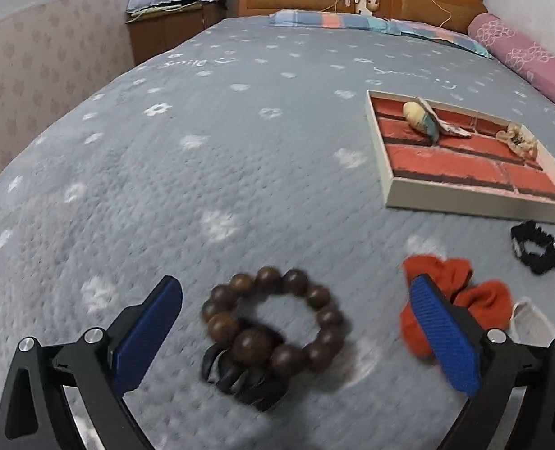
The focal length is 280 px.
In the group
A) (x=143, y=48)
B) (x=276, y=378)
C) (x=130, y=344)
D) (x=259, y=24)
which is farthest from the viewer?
(x=143, y=48)

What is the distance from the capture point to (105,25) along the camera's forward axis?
3.735 feet

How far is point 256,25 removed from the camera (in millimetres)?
1158

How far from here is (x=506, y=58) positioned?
0.896 metres

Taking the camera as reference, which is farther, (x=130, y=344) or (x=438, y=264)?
(x=438, y=264)

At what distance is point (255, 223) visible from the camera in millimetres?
249

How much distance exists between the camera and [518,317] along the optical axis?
15.9 cm

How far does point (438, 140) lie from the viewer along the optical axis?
34.8cm

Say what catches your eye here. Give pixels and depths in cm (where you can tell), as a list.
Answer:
- orange scrunchie (484, 301): 13.6 cm
- brick-patterned tray (475, 206): 23.7 cm
- brown wooden bead bracelet (249, 344)

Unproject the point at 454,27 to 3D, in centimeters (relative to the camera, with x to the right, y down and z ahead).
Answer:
(115.6, -128.2, 120.8)

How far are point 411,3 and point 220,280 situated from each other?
199.2 cm

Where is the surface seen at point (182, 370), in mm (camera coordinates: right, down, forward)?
(-62, 96, 158)

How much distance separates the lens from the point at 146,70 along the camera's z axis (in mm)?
650

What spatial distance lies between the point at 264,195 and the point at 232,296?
12.4cm

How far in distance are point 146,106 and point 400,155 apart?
43.9 cm

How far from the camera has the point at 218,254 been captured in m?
0.225

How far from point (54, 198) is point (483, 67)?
144.8cm

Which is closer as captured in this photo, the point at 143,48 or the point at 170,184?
the point at 170,184
